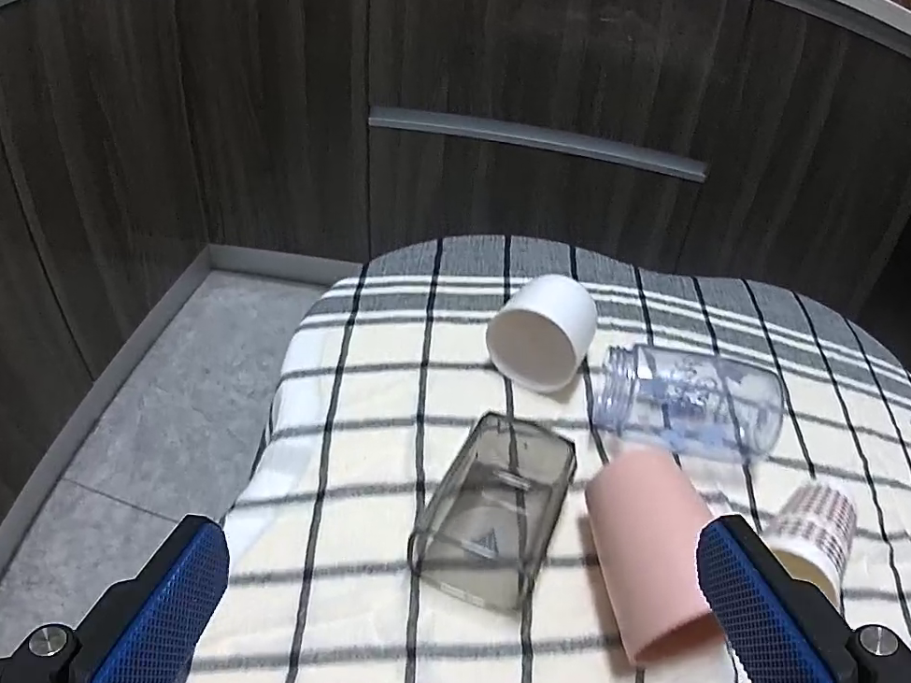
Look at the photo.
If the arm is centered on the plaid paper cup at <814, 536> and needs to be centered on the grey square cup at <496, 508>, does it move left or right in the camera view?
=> Left
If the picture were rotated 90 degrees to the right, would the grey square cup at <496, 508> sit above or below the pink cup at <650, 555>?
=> Above
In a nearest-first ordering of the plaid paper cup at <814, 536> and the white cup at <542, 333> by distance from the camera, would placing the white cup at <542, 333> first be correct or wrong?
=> Wrong
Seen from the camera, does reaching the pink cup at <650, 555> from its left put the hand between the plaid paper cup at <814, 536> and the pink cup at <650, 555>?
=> No
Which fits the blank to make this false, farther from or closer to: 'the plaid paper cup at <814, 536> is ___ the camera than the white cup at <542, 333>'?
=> Farther from
